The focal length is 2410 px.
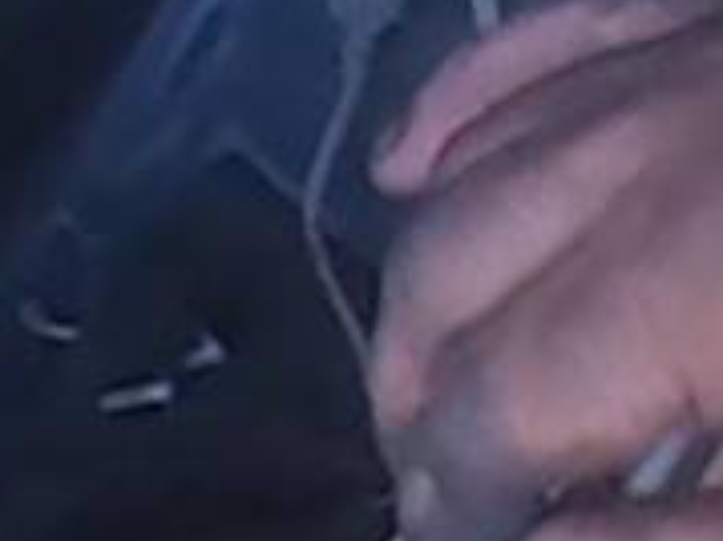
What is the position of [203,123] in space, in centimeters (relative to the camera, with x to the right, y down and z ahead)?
(-3.9, -3.6, 59.0)

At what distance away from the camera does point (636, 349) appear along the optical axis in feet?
0.933

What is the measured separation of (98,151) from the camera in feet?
1.903

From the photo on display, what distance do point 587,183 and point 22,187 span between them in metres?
0.289

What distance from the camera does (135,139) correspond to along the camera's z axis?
0.584m

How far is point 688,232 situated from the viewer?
0.913 ft

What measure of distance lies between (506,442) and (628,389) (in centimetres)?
1.7

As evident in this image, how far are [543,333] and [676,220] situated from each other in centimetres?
2.2

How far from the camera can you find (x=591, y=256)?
289 millimetres

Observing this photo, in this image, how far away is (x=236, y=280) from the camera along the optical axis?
56.2 centimetres

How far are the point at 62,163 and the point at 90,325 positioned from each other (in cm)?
4.4

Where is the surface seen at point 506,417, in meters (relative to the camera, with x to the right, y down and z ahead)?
(0.017, 0.018, 0.293)

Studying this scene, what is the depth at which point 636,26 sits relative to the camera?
336 mm

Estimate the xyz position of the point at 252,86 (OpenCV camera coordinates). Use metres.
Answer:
(-0.027, -0.045, 0.593)

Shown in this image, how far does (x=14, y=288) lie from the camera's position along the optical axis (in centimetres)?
55.4

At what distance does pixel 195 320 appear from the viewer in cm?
55.4
